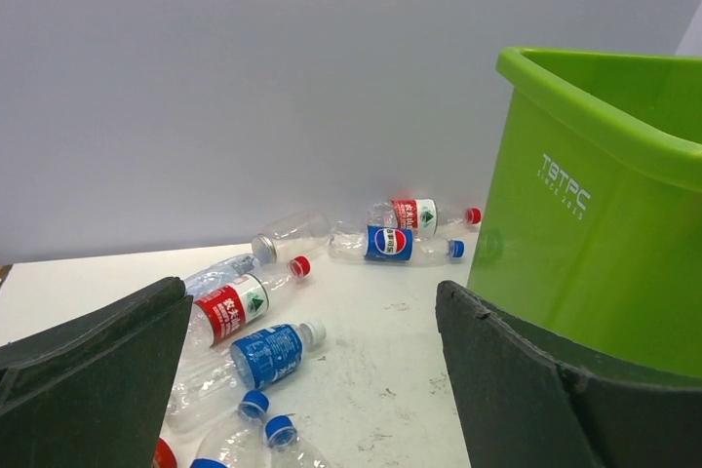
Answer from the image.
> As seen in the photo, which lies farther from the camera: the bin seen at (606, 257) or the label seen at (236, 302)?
the label
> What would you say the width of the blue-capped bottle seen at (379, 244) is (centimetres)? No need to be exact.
6 cm
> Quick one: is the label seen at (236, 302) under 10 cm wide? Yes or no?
yes
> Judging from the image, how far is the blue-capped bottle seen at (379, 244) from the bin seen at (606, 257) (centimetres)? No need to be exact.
45 cm
